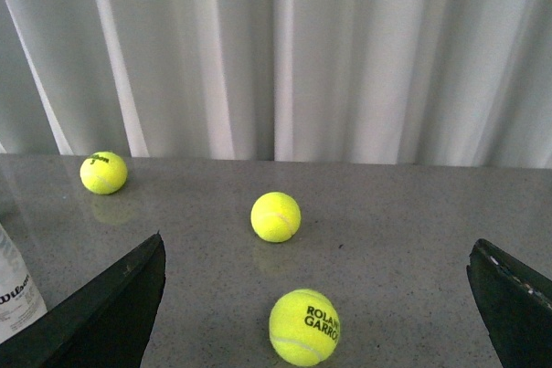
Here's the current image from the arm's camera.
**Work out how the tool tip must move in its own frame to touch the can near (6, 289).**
left: 245 millimetres, down: 180 millimetres, forward: 139 millimetres

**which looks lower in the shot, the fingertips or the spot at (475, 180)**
the fingertips

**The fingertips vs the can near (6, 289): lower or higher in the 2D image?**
higher

